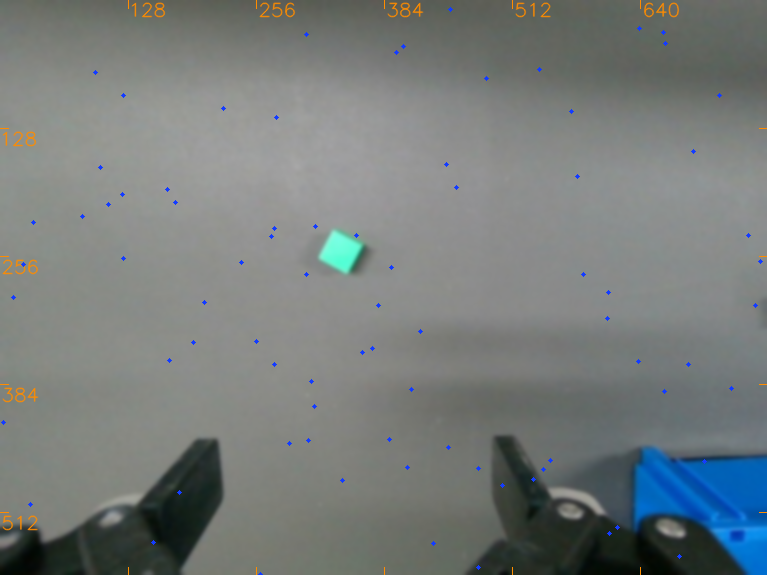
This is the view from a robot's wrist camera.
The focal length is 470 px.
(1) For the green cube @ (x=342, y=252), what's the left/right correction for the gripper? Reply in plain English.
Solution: The sideways correction needed to align the end effector with the green cube @ (x=342, y=252) is 3.9 cm to the left.
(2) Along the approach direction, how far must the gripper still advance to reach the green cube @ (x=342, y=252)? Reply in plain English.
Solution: The fingertips would draw level with the green cube @ (x=342, y=252) after a forward move of 34.8 cm.
